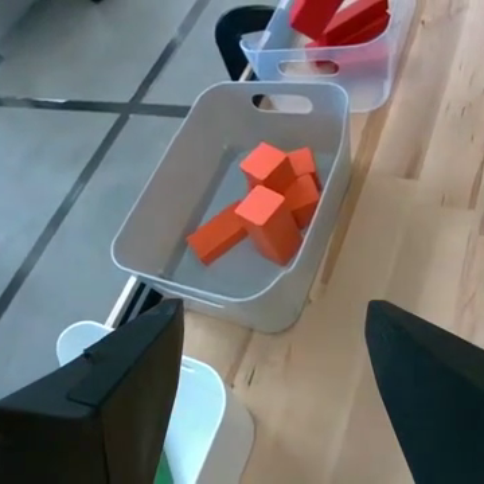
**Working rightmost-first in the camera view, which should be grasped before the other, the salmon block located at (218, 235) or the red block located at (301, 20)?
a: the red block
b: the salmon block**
a: the red block

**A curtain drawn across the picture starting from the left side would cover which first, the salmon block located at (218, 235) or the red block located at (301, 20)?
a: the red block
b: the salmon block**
b: the salmon block

